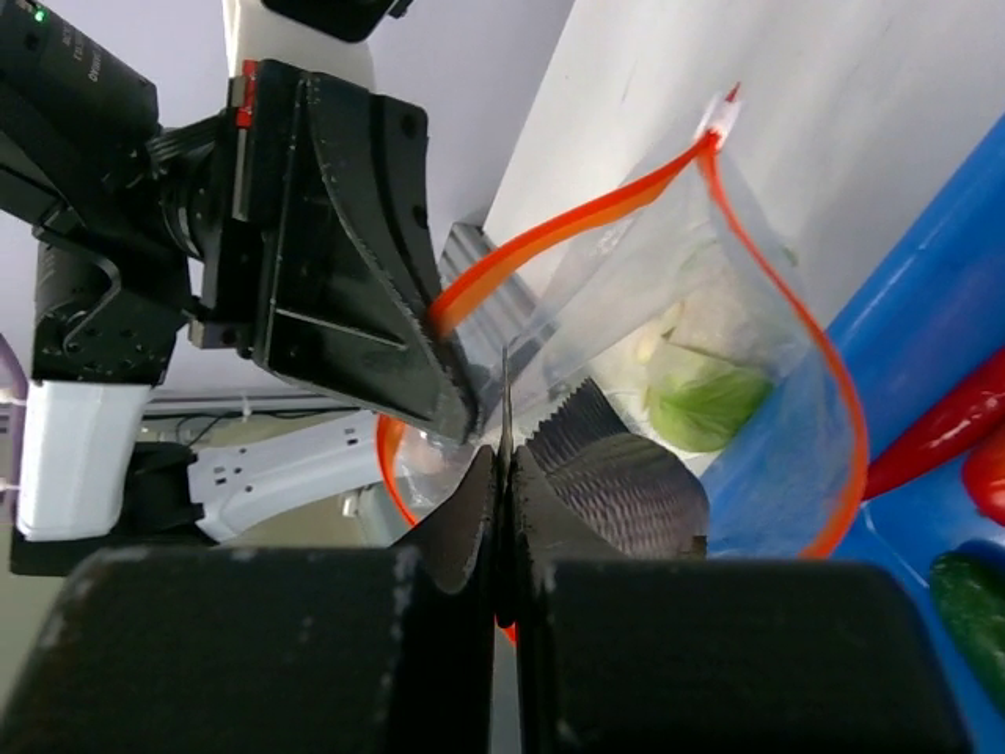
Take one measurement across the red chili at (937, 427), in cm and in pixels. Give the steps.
Real size ~ 2.7 cm
Edge pixels: (925, 413), (960, 453)
Apparent size = sqrt((960 - 925)**2 + (453 - 413)**2) = 53 px
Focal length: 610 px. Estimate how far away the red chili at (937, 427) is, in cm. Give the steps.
Distance from the camera = focal length * real size / apparent size = 610 * 2.7 / 53 = 31.1 cm
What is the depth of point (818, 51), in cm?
38.1
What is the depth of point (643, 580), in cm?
3.1
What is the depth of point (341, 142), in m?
0.20
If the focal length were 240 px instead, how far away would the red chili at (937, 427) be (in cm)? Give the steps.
Distance from the camera = focal length * real size / apparent size = 240 * 2.7 / 53 = 12.2 cm
